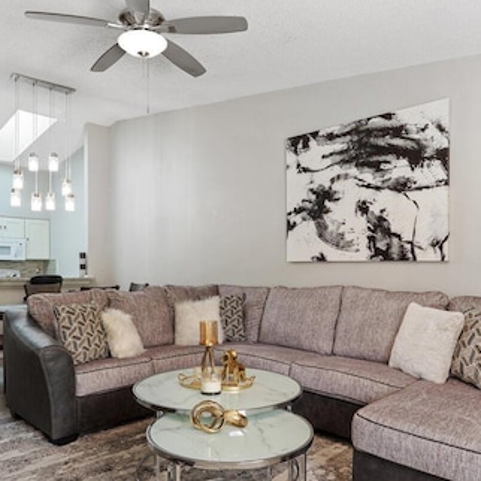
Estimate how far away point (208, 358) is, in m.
2.35
